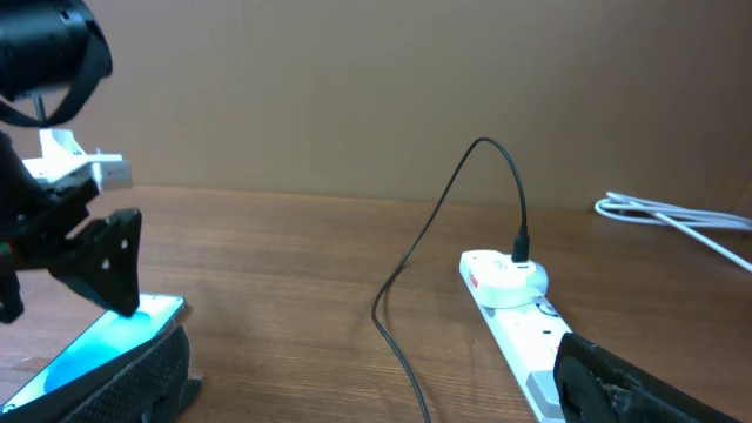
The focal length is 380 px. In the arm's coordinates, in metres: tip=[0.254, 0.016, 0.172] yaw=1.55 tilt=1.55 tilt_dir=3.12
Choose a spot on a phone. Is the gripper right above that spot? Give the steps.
Phone: at (115, 334)
Going straight down, the gripper lands: below the picture
Gap right in the picture: about -0.224 m
Gap up in the picture: about 0.183 m
Picture right, in the arm's axes = (cos(yaw), sin(yaw)) = (cos(1.55), sin(1.55)) = (0.021, 1.000)
Picture up, in the arm's axes = (-sin(yaw), cos(yaw)) = (-1.000, 0.021)
Move = gap right * picture right + gap up * picture up = -0.224 * (0.021, 1.000) + 0.183 * (-1.000, 0.021) = (-0.188, -0.220) m
New position = tip + move = (0.254, 0.016) + (-0.188, -0.220) = (0.066, -0.204) m
Distance to move = sqrt((-0.188)^2 + (-0.220)^2) = 0.289 m
Lined up (within 0.02 m)? 0.289 >= 0.02, so no
